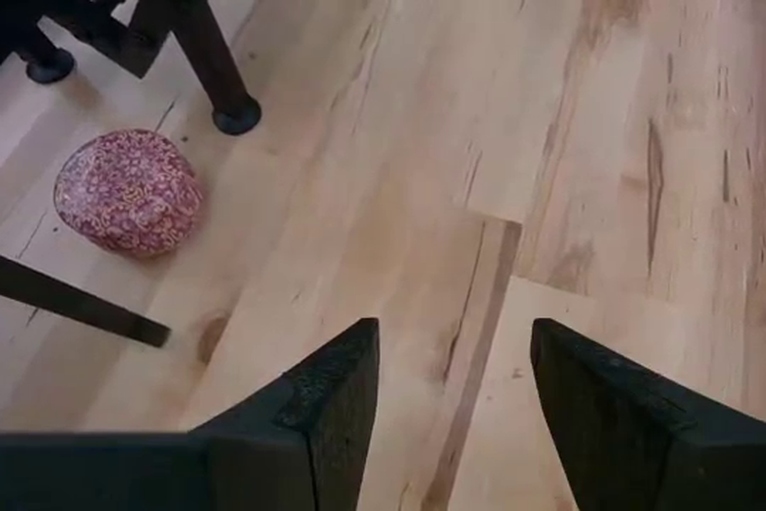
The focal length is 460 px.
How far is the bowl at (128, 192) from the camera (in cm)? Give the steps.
Actual span ≈ 6.1 cm
Edge pixels: (97, 243), (167, 138)
Span in the image = √((167 - 97)² + (243 - 138)²) = 126 px
Depth = focal length · actual span / span in the image = 460 · 6.1 / 126 = 22.3 cm
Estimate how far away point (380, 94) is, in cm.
28.8
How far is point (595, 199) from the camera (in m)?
0.258
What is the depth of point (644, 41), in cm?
30.1
